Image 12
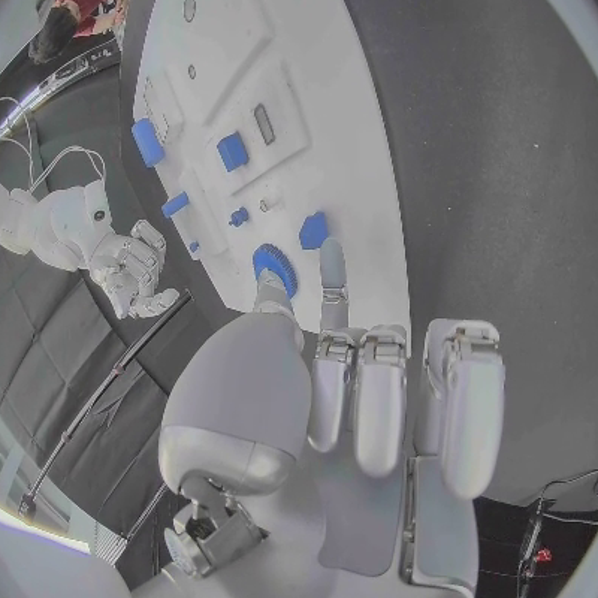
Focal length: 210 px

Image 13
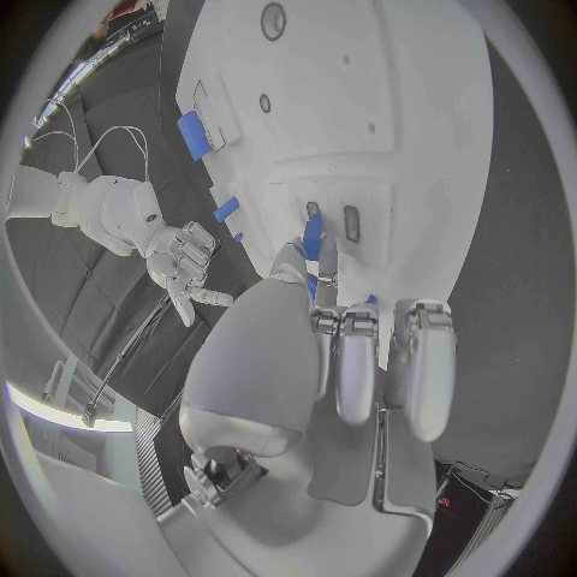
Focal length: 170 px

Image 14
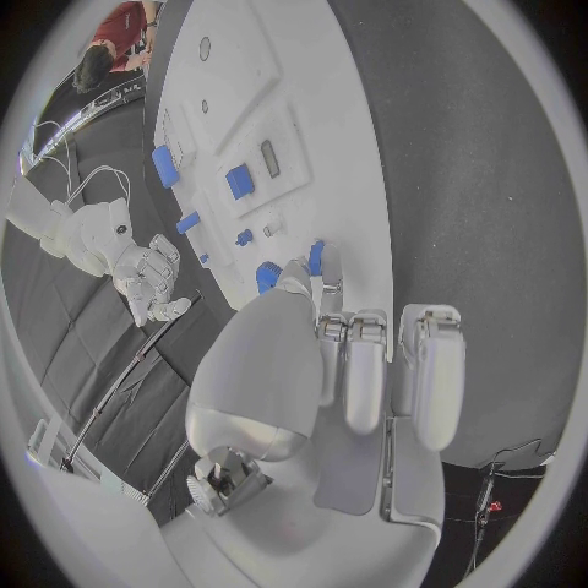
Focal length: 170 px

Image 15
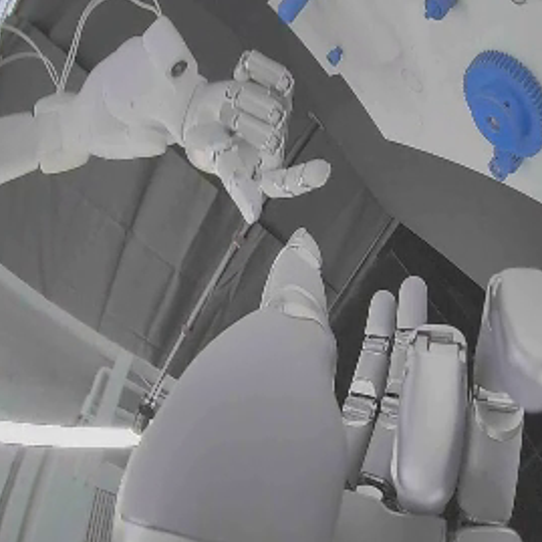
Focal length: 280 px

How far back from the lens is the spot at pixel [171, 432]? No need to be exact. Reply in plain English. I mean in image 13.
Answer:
It's 90 cm away.
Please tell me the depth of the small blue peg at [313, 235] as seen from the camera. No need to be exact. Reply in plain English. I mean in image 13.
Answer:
12 cm from the camera.
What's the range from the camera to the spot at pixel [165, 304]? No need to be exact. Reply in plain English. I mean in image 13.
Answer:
Maybe 54 cm.
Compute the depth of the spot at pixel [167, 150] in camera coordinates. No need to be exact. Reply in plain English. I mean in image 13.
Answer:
Its depth is about 61 cm.
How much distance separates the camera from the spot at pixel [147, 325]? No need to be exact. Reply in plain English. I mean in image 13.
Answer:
Estimated at 52 cm.
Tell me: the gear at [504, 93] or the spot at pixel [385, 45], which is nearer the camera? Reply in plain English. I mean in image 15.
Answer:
The gear at [504, 93] is closer.
